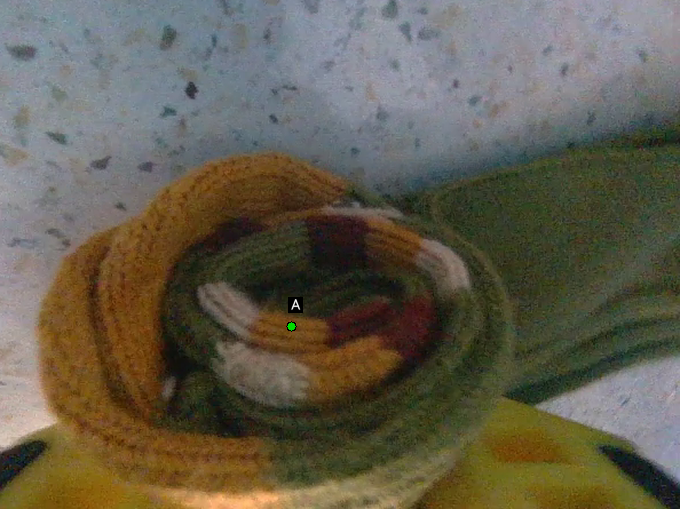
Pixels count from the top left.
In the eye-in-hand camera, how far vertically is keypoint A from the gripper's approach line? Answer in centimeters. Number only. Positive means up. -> 3.6
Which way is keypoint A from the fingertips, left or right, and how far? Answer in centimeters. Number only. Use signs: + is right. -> -0.4
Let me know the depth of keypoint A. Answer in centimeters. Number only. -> 5.8
